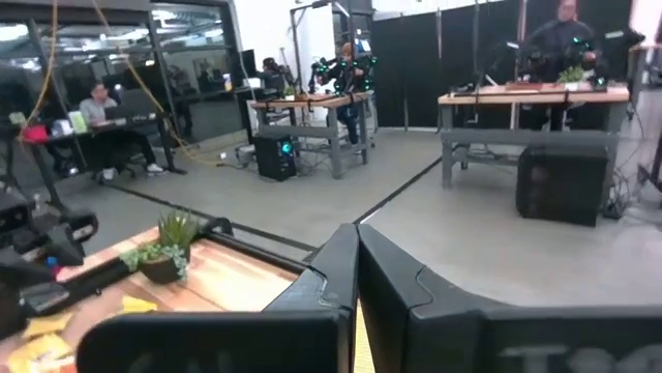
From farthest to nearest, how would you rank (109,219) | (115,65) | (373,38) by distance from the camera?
1. (373,38)
2. (115,65)
3. (109,219)

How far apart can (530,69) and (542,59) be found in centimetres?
15.4

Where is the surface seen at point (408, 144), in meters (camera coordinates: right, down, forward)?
(1.064, -0.528, 4.548)

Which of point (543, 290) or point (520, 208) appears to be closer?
point (543, 290)

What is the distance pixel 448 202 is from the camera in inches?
111.24

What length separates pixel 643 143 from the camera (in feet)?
9.889

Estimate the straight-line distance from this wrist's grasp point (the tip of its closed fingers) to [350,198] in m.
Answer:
3.003

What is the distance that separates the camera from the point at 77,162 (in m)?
3.787

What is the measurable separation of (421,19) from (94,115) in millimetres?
4172

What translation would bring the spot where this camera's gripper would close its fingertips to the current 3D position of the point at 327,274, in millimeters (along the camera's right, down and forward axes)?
(-11, 0, -38)

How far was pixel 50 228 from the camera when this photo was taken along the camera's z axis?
0.475 m

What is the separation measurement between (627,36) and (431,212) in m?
1.882

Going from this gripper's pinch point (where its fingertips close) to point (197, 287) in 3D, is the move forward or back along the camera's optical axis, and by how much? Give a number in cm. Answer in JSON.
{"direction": "forward", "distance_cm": 52.4}

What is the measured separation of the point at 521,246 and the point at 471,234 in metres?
0.314

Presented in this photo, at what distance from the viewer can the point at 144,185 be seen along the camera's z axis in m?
3.965

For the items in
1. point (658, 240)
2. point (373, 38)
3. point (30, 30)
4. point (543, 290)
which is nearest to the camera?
point (543, 290)

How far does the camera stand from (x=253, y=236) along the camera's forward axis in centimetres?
258.8

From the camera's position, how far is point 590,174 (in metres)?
2.165

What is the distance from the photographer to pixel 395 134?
523.4 centimetres

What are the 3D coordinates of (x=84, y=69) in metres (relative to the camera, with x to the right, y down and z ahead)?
(-2.849, -1.321, 3.880)

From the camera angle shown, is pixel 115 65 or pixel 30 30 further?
pixel 115 65

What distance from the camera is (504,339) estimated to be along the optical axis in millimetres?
35

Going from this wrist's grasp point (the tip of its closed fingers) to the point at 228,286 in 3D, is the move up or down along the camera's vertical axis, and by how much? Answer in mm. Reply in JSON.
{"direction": "down", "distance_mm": 173}

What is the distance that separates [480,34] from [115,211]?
4.606 metres

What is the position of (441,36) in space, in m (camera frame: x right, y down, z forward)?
(1.480, -1.938, 4.427)

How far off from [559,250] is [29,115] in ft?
15.940

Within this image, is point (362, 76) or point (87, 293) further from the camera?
point (362, 76)
